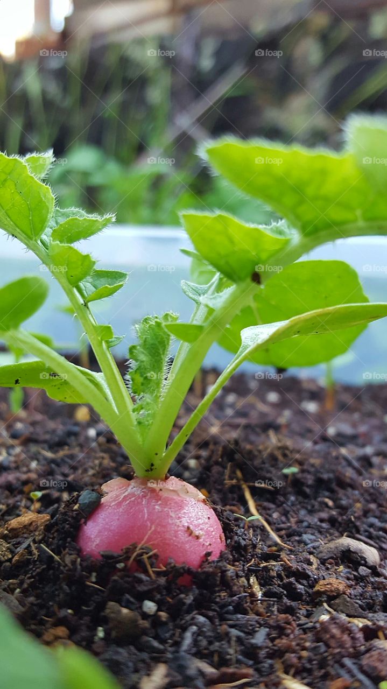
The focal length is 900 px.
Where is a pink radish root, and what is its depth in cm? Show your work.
Pixel: (153, 521)
Edges: (90, 517), (221, 528)
Size in the image = √((221 − 90)² + (528 − 517)²) = 131 px
Actual size ≈ 2.9 cm
Depth = focal length × actual size / size in the image = 900 × 2.9 / 131 = 19.9 cm
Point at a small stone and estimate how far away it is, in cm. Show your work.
Pixel: (349, 548)
Edges: (321, 547), (379, 555)
Size in the image = √((379 − 321)² + (555 − 547)²) = 59 px
Actual size ≈ 1.4 cm
Depth = focal length × actual size / size in the image = 900 × 1.4 / 59 = 21.4 cm
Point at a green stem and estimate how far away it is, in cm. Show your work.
Pixel: (191, 370)
Edges: (148, 475), (246, 280)
Size in the image = √((246 − 148)² + (475 − 280)²) = 218 px
Actual size ≈ 4.8 cm
Depth = focal length × actual size / size in the image = 900 × 4.8 / 218 = 19.8 cm
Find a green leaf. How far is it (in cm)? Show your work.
Pixel: (297, 302)
Edges: (233, 351), (357, 277)
Size in the image = √((357 − 233)² + (351 − 277)²) = 144 px
Actual size ≈ 3.7 cm
Depth = focal length × actual size / size in the image = 900 × 3.7 / 144 = 23.1 cm
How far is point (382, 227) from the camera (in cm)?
18.2
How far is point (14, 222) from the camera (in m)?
0.196
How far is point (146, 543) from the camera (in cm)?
19.3
